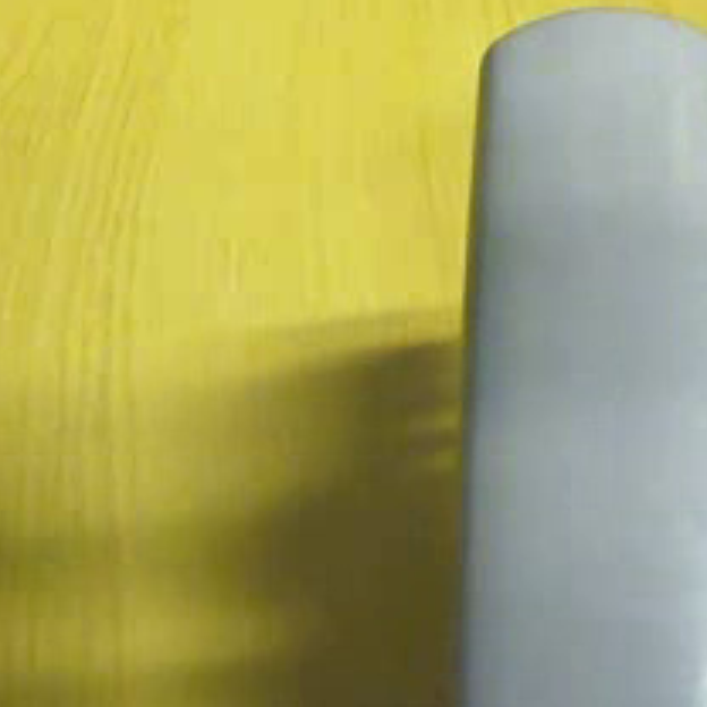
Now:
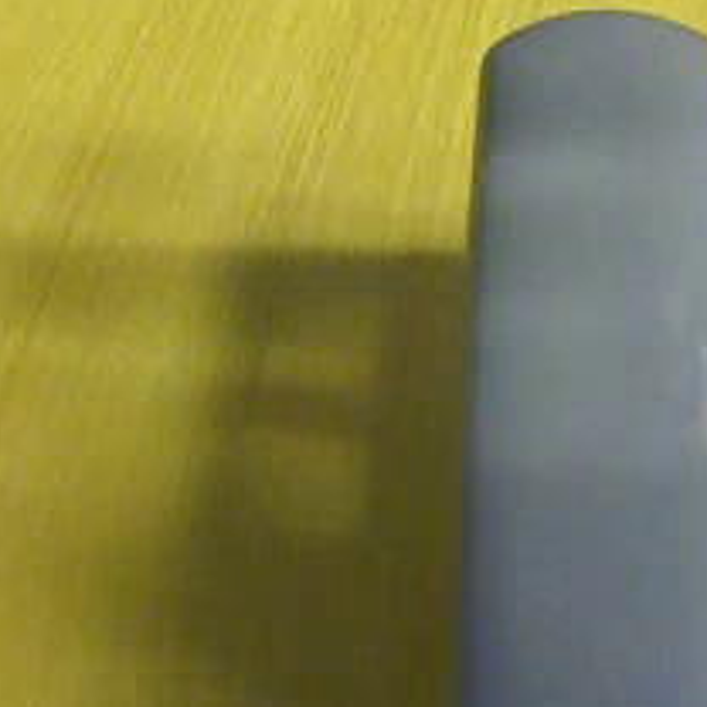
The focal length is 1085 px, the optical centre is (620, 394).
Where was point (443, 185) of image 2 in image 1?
[66, 292]
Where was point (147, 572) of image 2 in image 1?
out of view
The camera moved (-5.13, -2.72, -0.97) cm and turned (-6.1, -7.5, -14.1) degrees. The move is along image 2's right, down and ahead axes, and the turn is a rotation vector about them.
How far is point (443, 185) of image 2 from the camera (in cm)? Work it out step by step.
In image 1: (66, 292)
Lens distortion: too large to triangulate
Estimated depth: about 28.6 cm
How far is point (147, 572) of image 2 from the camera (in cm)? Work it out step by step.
In image 1: out of view, so can't triangulate
Estimated depth: about 22.2 cm
